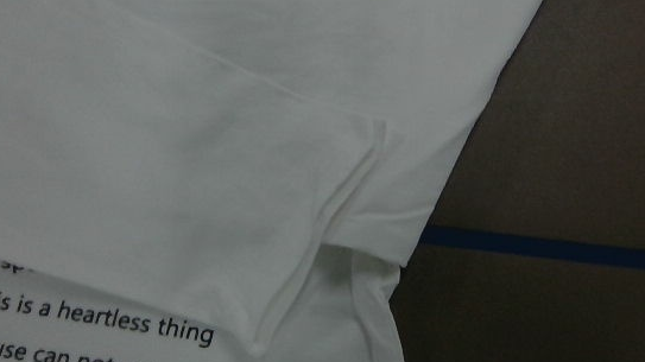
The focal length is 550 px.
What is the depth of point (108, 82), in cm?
32.0
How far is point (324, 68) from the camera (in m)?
0.32
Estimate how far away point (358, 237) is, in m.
0.27
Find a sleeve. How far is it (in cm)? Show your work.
Pixel: (164, 179)
Edge pixels: (83, 284), (188, 42)
Apparent span = sqrt((188 - 83)**2 + (284 - 42)**2) = 264 px
Physical span ~ 14.5 cm
Depth = focal length * physical span / apparent span = 550 * 14.5 / 264 = 30.2 cm
